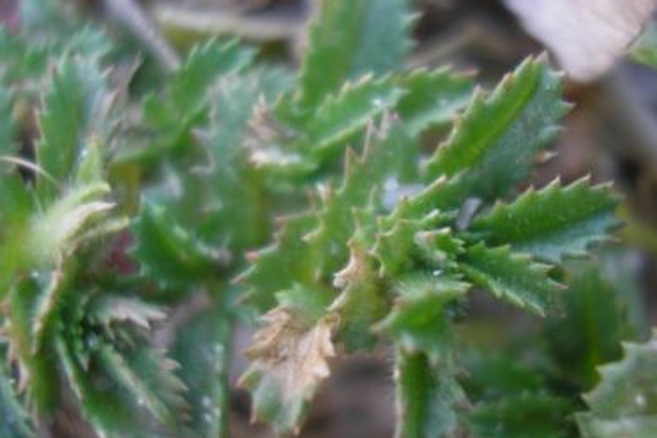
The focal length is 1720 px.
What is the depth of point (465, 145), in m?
0.147
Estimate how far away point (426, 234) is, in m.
0.141
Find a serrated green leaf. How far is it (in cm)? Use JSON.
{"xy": [205, 394], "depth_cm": 15.2}
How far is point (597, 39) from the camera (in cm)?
15.7
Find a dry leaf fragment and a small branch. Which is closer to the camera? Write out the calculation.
Dry leaf fragment: pixel (286, 366), depth ≈ 14.4 cm
Small branch: pixel (226, 23), depth ≈ 17.3 cm
Depths: 14.4 < 17.3
Closer: dry leaf fragment
